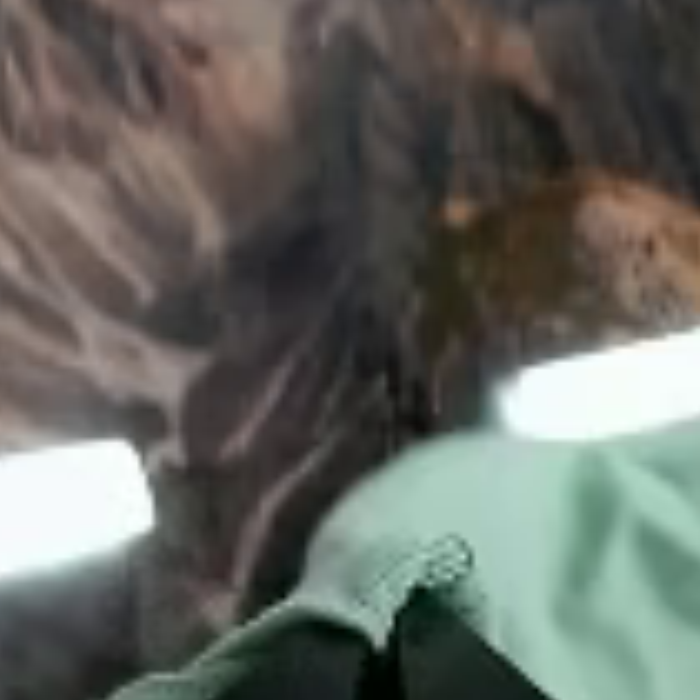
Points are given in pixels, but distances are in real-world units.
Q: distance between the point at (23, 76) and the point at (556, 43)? Around 31.0cm
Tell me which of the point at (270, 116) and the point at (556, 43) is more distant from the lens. The point at (556, 43)
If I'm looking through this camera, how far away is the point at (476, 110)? Around 78.3cm
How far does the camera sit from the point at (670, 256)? Around 82.2cm
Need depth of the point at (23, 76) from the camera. Around 64.4cm
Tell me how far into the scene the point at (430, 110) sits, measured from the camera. Around 76.4cm
